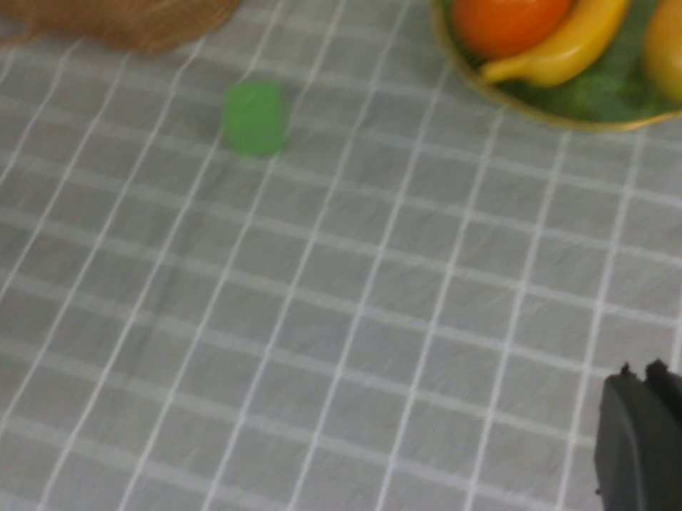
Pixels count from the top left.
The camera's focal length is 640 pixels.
Find the depth of the spot at <25, 125>.
A) 0.513m
B) 0.983m
C) 0.139m
D) 0.267m
-> A
Find the depth of the spot at <461, 429>.
A) 0.374m
B) 0.213m
-> A
is the spot at <57, 372> closer than 0.7m to the camera
A) No
B) Yes
-> B
Taking 0.2m as the threshold, is the spot at <94, 268> beyond it from the camera?
A) Yes
B) No
-> A
Please determine how far apart the spot at <461, 429> and the spot at <429, 264> are.
A) 0.107m
B) 0.196m
-> A
Tell me if the spot at <429, 264> is nearer to the camera than 0.3m.
A) No
B) Yes
-> A
